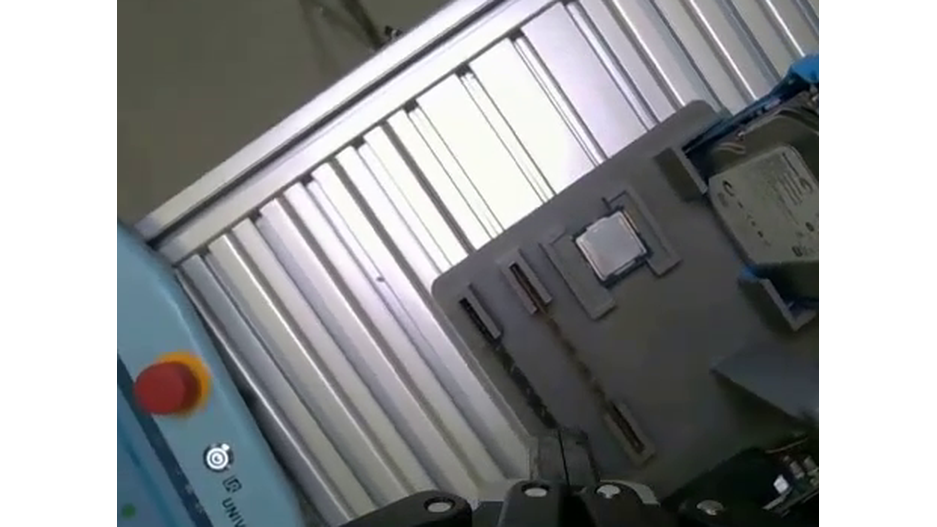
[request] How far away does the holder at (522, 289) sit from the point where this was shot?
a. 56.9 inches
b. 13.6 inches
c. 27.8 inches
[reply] b
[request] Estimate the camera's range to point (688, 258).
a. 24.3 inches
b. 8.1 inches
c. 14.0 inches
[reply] c
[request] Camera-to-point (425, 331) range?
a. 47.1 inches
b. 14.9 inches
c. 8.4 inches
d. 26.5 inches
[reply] b
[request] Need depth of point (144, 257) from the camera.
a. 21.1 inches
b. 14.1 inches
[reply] b
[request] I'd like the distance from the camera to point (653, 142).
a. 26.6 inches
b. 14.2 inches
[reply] b
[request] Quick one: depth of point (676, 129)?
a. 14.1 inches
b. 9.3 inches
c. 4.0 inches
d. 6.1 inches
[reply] a
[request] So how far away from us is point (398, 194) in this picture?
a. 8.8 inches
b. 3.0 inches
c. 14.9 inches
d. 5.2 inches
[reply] c
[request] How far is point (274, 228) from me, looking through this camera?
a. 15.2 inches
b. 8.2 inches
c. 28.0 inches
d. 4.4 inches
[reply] a
